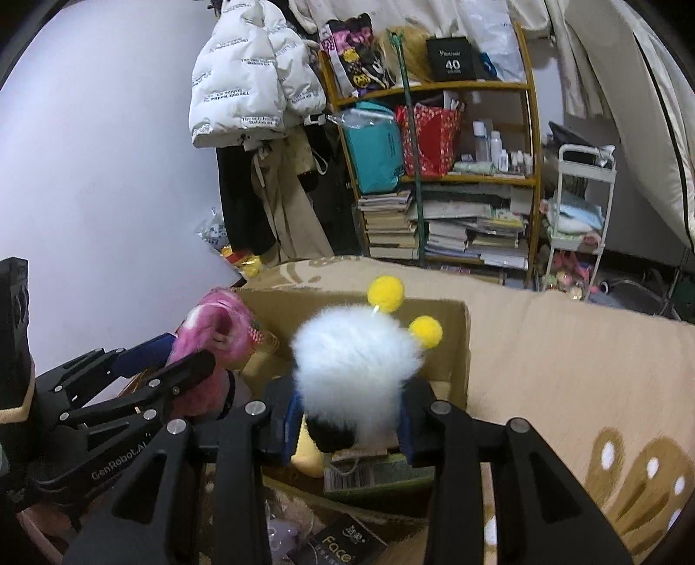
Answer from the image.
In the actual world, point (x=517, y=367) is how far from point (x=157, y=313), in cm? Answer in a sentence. They're about 125.0 centimetres apart.
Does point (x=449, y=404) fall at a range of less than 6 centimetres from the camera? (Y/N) N
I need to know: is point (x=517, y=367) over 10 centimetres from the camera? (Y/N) Y
